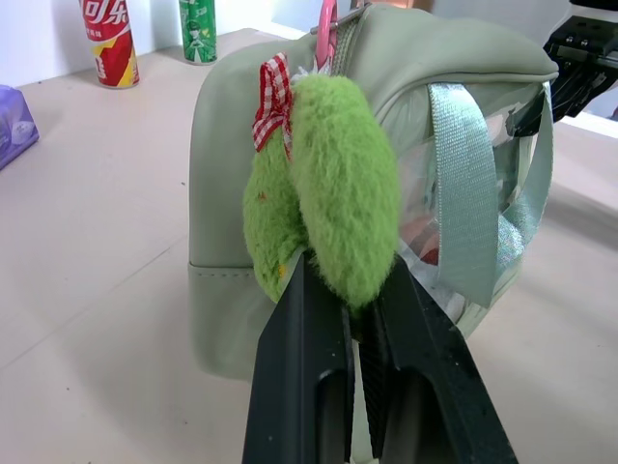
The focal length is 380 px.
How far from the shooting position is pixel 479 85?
0.123m

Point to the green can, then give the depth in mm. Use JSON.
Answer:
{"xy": [199, 30], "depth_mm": 604}

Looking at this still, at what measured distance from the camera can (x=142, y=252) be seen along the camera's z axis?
30.6 cm

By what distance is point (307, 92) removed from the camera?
0.075 m

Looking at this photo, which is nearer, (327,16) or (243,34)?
(327,16)

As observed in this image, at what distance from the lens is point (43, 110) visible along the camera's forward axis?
1.529 feet

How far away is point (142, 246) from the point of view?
31.0cm

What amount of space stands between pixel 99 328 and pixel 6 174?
227 mm

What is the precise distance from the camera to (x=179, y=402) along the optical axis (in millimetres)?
220

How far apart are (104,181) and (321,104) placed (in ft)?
1.199

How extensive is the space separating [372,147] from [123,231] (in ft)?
1.005

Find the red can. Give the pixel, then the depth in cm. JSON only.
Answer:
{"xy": [108, 42], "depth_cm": 49.4}

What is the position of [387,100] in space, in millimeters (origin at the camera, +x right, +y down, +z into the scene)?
(23, -38, 110)

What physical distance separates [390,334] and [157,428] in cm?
19.9

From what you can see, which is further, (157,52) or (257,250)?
(157,52)

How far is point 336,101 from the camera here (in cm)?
7.0

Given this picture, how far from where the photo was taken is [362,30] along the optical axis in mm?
115

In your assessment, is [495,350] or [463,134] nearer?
[463,134]

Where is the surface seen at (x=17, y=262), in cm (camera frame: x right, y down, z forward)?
(-22.3, 2.3, 28.6)
